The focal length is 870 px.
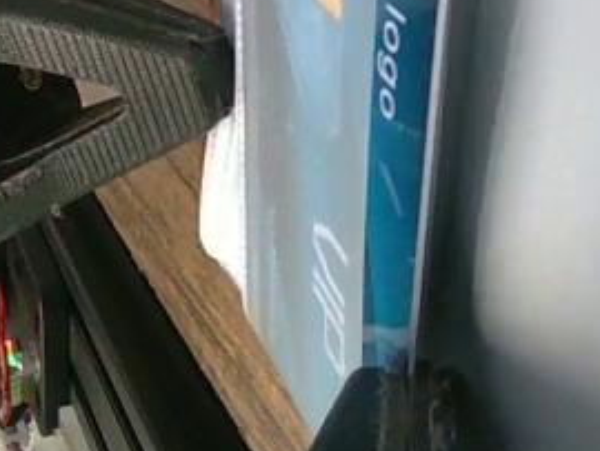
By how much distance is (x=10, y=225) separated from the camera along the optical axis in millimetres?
163

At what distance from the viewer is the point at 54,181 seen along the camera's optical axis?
0.156 metres

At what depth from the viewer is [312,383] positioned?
0.124 metres

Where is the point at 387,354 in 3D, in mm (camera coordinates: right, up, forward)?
(10, -14, 99)

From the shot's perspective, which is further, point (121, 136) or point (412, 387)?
point (121, 136)

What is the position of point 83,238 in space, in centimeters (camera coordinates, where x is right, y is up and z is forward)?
(-7.6, -0.4, 32.0)

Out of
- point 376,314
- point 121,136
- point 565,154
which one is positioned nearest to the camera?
point 565,154

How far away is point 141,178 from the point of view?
0.235 meters

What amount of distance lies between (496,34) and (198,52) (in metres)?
0.066

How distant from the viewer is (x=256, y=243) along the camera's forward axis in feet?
0.448

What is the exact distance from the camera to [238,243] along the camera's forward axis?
0.483 ft

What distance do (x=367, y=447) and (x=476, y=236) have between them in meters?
0.026

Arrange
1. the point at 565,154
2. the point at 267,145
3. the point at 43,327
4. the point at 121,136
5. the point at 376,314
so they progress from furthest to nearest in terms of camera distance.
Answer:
the point at 43,327 > the point at 121,136 > the point at 267,145 > the point at 376,314 > the point at 565,154

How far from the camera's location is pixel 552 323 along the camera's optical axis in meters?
0.083

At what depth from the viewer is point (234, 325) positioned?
0.189m

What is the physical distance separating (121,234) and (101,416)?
7.8 cm

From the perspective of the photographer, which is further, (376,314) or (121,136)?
(121,136)

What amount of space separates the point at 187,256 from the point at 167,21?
0.079 metres

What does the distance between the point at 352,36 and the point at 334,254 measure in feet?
0.091

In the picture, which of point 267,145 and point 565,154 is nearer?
point 565,154

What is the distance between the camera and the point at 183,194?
207mm

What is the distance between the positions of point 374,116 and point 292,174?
0.029 metres

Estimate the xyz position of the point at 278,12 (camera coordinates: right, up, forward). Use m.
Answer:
(-0.003, 0.028, 0.112)
